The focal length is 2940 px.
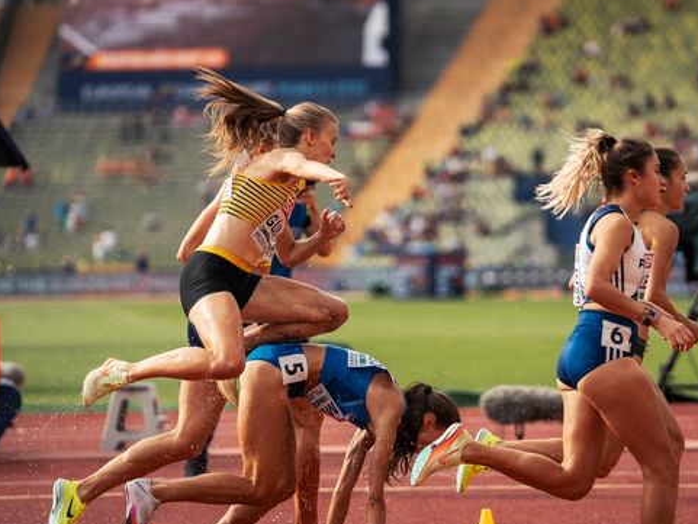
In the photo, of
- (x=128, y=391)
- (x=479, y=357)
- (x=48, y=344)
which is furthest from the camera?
(x=48, y=344)

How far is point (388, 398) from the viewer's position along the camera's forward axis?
12.3 metres

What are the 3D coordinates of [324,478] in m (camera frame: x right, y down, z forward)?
(-0.16, 1.43, 19.39)

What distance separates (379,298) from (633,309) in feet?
201

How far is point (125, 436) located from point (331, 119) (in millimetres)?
9079

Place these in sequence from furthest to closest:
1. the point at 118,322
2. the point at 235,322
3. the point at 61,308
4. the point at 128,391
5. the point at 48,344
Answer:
the point at 61,308 → the point at 118,322 → the point at 48,344 → the point at 128,391 → the point at 235,322

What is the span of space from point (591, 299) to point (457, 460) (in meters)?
0.89

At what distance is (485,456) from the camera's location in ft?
41.2

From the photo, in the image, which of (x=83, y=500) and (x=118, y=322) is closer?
(x=83, y=500)

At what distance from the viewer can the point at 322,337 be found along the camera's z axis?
3363cm

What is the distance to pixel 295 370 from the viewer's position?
12.4 metres

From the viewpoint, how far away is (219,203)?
13.5m

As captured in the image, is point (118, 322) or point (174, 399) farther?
point (118, 322)

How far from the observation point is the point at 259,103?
13.6 metres

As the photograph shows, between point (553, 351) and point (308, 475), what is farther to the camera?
point (553, 351)

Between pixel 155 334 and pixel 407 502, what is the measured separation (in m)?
32.1

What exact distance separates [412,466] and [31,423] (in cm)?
1329

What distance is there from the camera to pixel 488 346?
45.4 meters

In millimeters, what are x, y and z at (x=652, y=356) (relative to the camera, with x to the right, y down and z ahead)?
(4253, 1323, 41172)

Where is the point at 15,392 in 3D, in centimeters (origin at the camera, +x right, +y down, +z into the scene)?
(-245, 96, 2156)

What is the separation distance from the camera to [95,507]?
56.7ft

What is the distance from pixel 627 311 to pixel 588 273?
243 millimetres

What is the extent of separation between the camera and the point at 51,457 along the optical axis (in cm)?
2160
